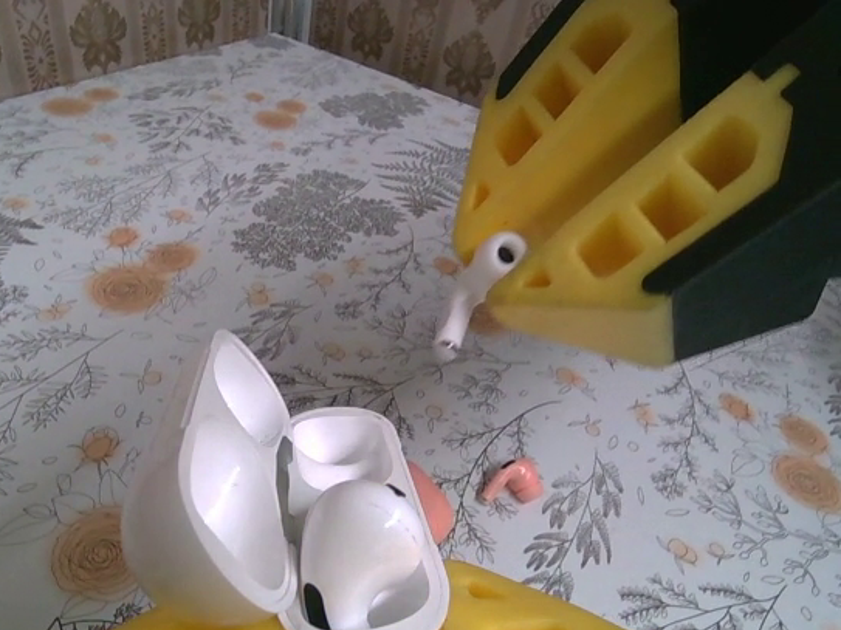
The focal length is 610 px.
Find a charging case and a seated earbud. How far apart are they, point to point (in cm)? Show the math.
Charging case: at (233, 472), depth ≈ 7.5 cm
Seated earbud: at (364, 537), depth ≈ 7.0 cm
Gap across the image ≈ 1.8 cm
Depth gap = 7.5 - 7.0 = 0.5 cm
Total distance = √(gap across the image² + depth gap²) = √(1.8² + 0.5²) = 1.9 cm
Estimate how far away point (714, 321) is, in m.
0.118
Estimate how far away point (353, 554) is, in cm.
7.0
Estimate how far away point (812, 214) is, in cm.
9.3
